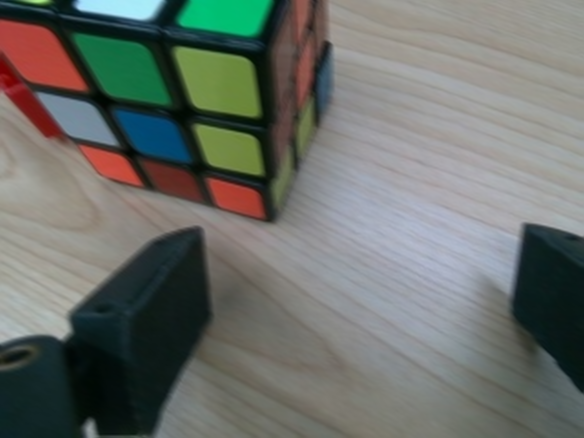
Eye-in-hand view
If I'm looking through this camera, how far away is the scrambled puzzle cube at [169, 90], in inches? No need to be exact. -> Maybe 3 inches.
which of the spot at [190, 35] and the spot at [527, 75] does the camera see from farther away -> It would be the spot at [527, 75].
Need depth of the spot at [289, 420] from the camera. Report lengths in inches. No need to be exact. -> Depth: 4 inches.
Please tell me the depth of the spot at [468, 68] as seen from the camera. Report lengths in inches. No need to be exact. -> It's about 6 inches away.
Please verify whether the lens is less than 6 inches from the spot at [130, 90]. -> yes
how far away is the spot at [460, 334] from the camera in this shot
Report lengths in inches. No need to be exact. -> Looks like 4 inches.
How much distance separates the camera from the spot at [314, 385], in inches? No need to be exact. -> I'd say 4 inches.
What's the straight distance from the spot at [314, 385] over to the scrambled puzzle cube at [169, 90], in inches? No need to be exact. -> Estimated: 3 inches.
